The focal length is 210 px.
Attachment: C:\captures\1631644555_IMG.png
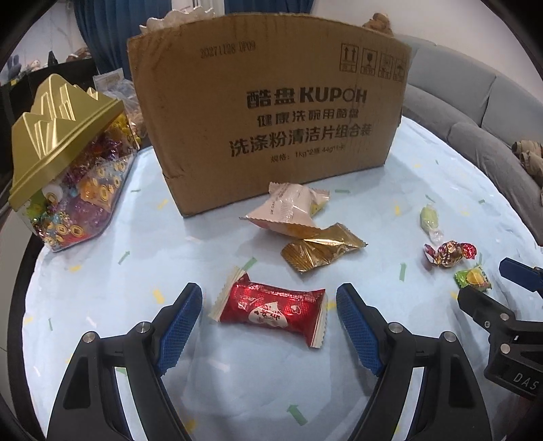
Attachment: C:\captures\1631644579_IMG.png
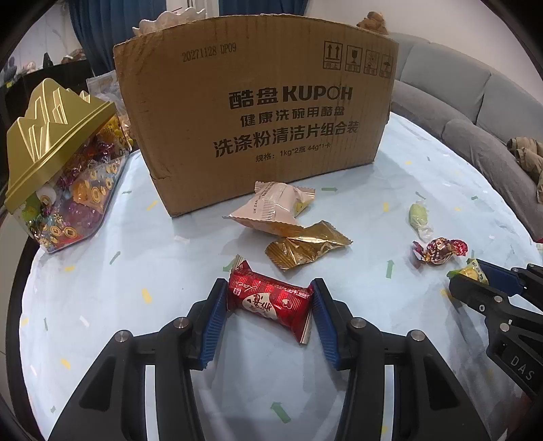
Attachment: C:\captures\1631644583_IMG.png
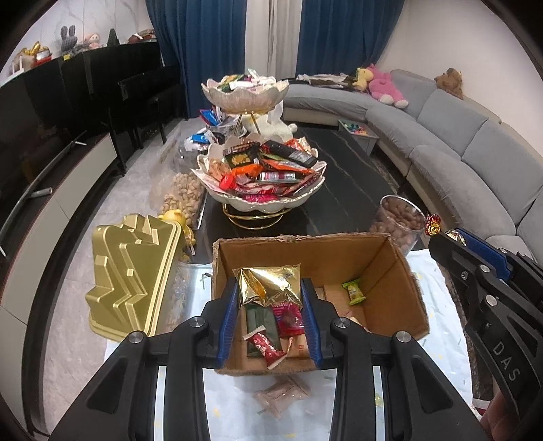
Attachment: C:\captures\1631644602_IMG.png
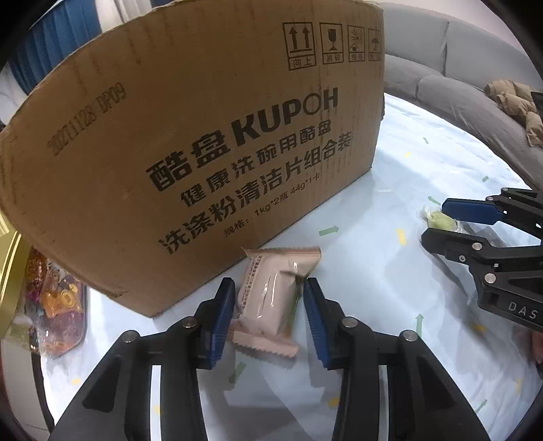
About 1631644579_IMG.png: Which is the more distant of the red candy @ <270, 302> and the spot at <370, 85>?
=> The spot at <370, 85>
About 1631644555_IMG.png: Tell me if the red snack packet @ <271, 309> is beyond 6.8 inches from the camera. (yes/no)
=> No
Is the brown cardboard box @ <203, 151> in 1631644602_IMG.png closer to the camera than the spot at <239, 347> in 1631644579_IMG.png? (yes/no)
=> Yes
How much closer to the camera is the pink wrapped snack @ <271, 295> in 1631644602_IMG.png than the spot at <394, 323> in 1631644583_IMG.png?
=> 5.3 inches
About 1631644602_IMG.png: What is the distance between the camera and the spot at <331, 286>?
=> 4.9 inches
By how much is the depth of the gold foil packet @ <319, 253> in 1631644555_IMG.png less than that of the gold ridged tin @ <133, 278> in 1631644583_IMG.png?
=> 3.0 inches
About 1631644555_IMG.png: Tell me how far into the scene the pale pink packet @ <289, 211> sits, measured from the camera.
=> 5.1 inches
